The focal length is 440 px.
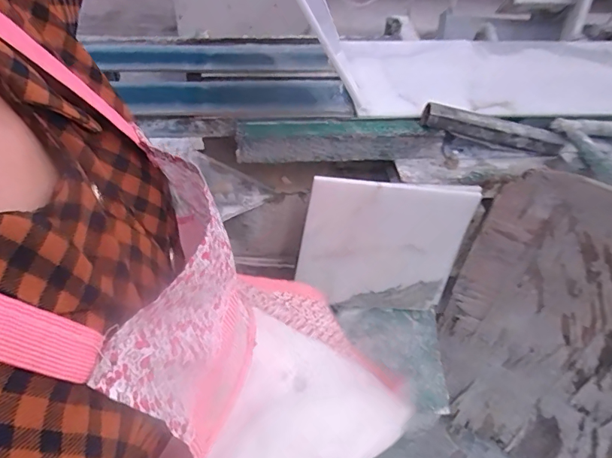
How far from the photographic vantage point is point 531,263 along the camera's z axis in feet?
2.803

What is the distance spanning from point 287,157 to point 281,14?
1073mm

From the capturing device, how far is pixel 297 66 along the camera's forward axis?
3.055 feet

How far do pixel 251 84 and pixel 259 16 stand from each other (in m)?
0.959

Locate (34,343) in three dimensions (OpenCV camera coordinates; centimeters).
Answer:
(-9.6, 4.1, 15.8)

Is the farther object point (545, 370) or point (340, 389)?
point (545, 370)

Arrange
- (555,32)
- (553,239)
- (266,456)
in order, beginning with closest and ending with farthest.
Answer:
(266,456) → (553,239) → (555,32)

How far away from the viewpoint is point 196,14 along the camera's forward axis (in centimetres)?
178.0

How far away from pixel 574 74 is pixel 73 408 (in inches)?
43.57

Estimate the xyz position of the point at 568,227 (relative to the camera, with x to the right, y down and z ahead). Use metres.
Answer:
(0.455, -0.003, 0.770)

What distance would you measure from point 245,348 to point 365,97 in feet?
1.922

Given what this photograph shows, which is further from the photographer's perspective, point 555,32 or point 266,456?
point 555,32

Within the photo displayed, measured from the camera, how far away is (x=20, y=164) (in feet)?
0.616

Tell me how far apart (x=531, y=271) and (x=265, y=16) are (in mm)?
1348

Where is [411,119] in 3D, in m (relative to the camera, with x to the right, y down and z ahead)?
(0.190, -0.196, 0.798)

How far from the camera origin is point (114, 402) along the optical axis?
18.3 cm

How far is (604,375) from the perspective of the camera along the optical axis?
87.2 cm

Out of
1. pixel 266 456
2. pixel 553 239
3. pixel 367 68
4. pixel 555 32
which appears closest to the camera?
pixel 266 456

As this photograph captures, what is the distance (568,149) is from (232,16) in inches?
54.57

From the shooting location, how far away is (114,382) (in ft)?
0.601

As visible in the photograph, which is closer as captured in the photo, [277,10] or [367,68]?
[367,68]

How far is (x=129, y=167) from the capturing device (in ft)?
0.847

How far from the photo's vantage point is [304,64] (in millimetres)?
931
